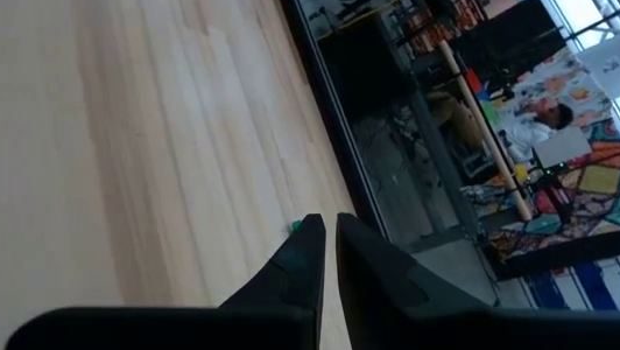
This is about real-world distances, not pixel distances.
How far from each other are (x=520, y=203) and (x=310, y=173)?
2226mm

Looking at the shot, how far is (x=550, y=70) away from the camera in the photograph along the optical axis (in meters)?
2.818

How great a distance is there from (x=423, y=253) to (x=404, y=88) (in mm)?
1160

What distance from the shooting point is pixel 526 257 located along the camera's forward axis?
319.7 centimetres

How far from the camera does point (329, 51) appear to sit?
238.0 centimetres

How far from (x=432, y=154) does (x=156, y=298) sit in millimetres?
2450

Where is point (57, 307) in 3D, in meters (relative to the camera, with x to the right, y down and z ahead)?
(-0.101, 0.053, 0.147)

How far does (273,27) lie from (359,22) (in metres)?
2.045

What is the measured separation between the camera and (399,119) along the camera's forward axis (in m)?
2.744

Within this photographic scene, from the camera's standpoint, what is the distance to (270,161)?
1.040 feet

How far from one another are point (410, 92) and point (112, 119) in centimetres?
237.5

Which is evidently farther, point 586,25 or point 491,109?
point 586,25

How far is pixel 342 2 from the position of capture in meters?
3.465

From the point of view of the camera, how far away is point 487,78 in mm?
2720

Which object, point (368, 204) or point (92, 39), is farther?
point (368, 204)

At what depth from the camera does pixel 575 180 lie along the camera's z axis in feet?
9.564

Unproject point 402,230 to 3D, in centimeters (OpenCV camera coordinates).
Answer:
(62.0, 37.2, 260.4)

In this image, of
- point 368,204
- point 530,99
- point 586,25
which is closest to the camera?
point 368,204

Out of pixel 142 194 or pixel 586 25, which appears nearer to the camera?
pixel 142 194

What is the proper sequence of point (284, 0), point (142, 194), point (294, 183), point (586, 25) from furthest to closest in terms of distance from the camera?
1. point (586, 25)
2. point (284, 0)
3. point (294, 183)
4. point (142, 194)

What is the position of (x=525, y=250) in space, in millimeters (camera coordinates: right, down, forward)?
(1757, 614, 3194)

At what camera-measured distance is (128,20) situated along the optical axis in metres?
0.241

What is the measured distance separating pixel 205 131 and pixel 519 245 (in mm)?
3490
